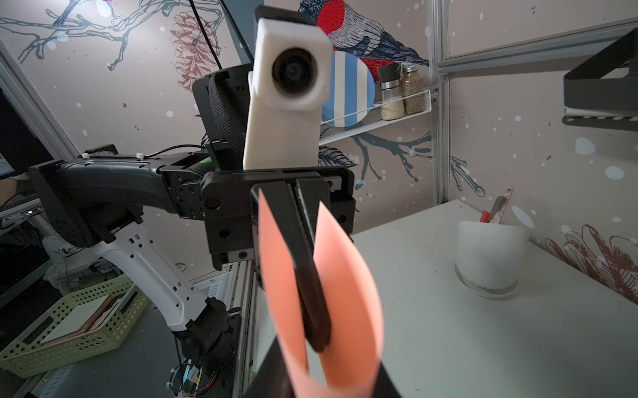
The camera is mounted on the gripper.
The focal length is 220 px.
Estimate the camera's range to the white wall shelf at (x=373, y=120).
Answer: 66 centimeters
